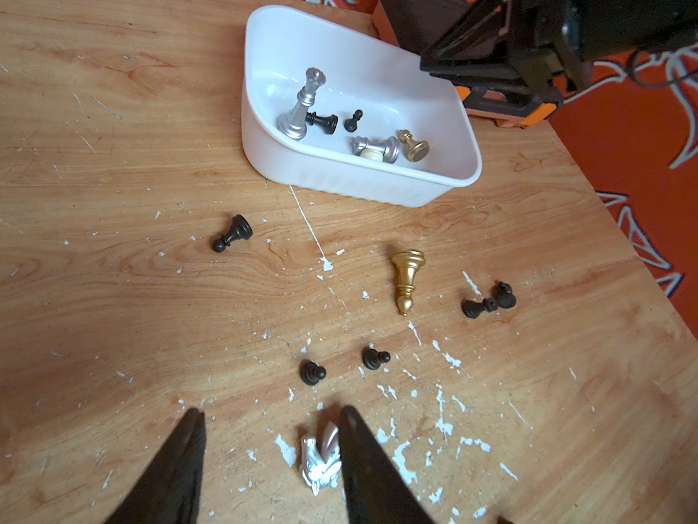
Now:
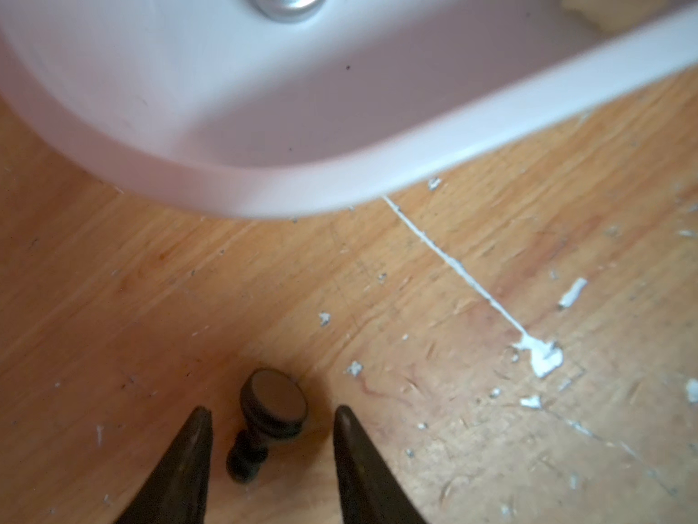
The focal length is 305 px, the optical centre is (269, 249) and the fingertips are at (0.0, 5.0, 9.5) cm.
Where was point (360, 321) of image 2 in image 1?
[275, 227]
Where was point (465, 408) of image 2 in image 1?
[300, 269]
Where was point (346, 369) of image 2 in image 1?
[265, 239]
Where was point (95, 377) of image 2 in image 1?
[167, 195]
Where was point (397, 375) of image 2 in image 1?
[282, 249]
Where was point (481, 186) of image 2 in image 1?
[324, 211]
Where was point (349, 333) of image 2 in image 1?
[270, 229]
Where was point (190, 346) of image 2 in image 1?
[212, 205]
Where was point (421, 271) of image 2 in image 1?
[299, 223]
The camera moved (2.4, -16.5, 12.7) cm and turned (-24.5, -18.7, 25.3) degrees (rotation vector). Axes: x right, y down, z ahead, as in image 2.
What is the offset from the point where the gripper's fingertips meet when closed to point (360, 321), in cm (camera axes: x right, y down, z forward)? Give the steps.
Match in image 1: (275, 227)
Lens distortion: small
With the camera's turn undone = (275, 227) rotated by (24.5, 18.7, -25.3) degrees = (340, 55)
Parallax in y = 55 - 321 = -266 px
Pixels from centre = 55 - 249 = -194 px
Depth = (focal length × move down - pixels from centre × move ahead) / parallax = (305 × (-16.5) - (-194) × 12.7) / (-266) = (-5032.5 - (-2463.8)) / (-266) = -2568.7 / (-266) = 9.7 cm
Right of the camera ≈ 2.9 cm
Down from the camera ≈ 2.1 cm
From the fingertips = (right, down, depth) - fingertips = (2.9, 2.1, 9.7) - (0.0, 5.0, 9.5) = (2.9, -2.9, 0.2) cm
Is that point where the fingertips would close? no
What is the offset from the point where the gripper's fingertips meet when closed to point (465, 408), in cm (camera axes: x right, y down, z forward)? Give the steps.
Match in image 1: (300, 269)
Lens distortion: small
With the camera's turn undone = (300, 269) rotated by (24.5, 18.7, -25.3) degrees = (388, 88)
Parallax in y = 88 - 408 = -320 px
Pixels from centre = 88 - 249 = -161 px
Depth = (focal length × move down - pixels from centre × move ahead) / parallax = (305 × (-16.5) - (-161) × 12.7) / (-320) = (-5032.5 - (-2044.7)) / (-320) = -2987.8 / (-320) = 9.3 cm
Right of the camera ≈ 6.0 cm
Down from the camera ≈ 4.6 cm
From the fingertips = (right, down, depth) - fingertips = (6.0, 4.6, 9.3) - (0.0, 5.0, 9.5) = (6.0, -0.4, -0.2) cm
Is that point where the fingertips would close? no
